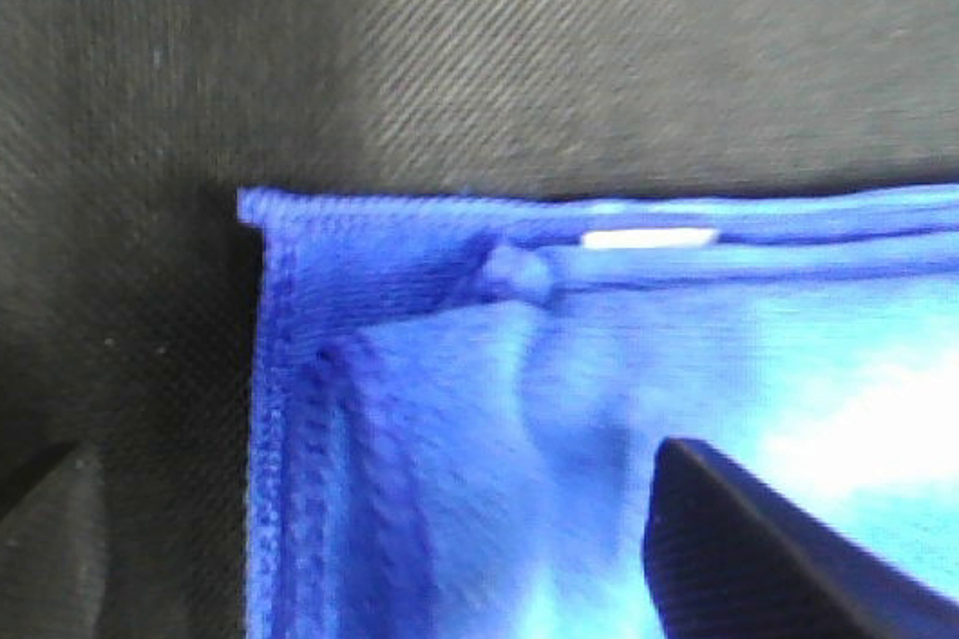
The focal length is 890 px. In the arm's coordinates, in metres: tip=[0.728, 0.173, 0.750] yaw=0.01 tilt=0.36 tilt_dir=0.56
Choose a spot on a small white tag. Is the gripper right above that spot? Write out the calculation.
Small white tag: pixel (650, 238)
Going straight down, the gripper lands at: (376, 504)
Gap right in the picture ≈ 0.054 m
Gap up in the picture ≈ 0.031 m
Picture right, in the arm's axes = (cos(yaw), sin(yaw)) = (cos(0.01), sin(0.01)) = (1.000, 0.010)
Picture up, in the arm's axes = (-sin(yaw), cos(yaw)) = (-0.010, 1.000)
Move = gap right * picture right + gap up * picture up = 0.054 * (1.000, 0.010) + 0.031 * (-0.010, 1.000) = (0.054, 0.032) m
Goal = tip + move = (0.728, 0.173) + (0.054, 0.032) = (0.782, 0.205) m
Distance to move = sqrt(0.054^2 + 0.032^2) = 0.063 m
Lined up (within 0.02 m)? 0.063 >= 0.02, so no
